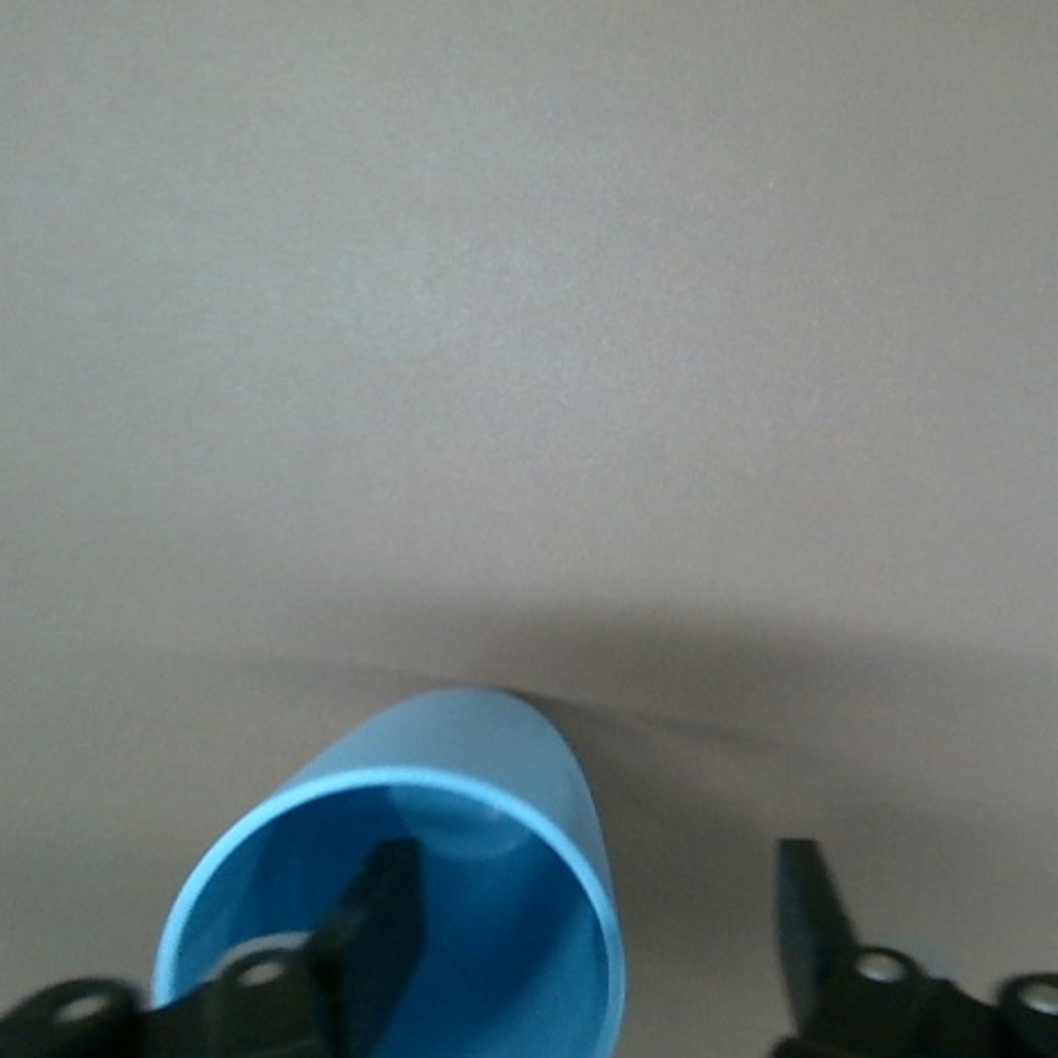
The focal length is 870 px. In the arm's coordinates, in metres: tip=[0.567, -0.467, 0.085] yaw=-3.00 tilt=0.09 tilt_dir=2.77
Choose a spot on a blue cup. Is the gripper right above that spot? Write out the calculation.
Blue cup: at (466, 753)
Spot straight below the gripper: (597, 877)
Offset right in the picture ≈ -0.024 m
Offset up in the picture ≈ 0.024 m
Picture right, in the arm's axes = (cos(yaw), sin(yaw)) = (cos(-3.00), sin(-3.00)) = (-0.990, -0.141)
Picture up, in the arm's axes = (-sin(yaw), cos(yaw)) = (0.141, -0.990)
Move = offset right * picture right + offset up * picture up = -0.024 * (-0.990, -0.141) + 0.024 * (0.141, -0.990) = (0.027, -0.020) m
Goal = tip + move = (0.567, -0.467) + (0.027, -0.020) = (0.594, -0.487) m
Length of the move = sqrt(0.027^2 + (-0.020)^2) = 0.034 m
Lined up (within 0.02 m)? 0.034 >= 0.02, so no
